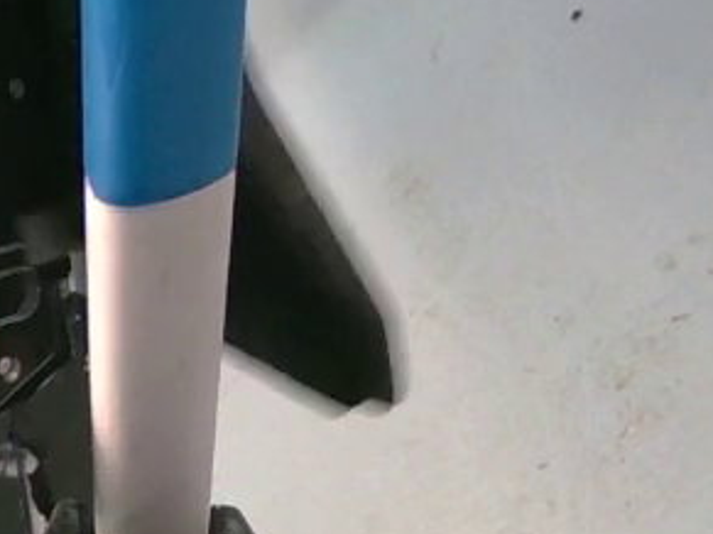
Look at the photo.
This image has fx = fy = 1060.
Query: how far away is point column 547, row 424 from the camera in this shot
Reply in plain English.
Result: The camera is separated from point column 547, row 424 by 14.4 inches.
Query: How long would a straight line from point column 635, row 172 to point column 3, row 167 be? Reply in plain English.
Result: The distance from point column 635, row 172 to point column 3, row 167 is 10.6 inches.
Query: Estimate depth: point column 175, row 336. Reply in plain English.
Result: The distance between the lens and point column 175, row 336 is 3.7 inches.
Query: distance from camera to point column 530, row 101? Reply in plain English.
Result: In camera coordinates, point column 530, row 101 has a depth of 17.2 inches.
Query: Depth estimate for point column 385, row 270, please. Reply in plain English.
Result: Measured from the camera, point column 385, row 270 is 17.4 inches away.
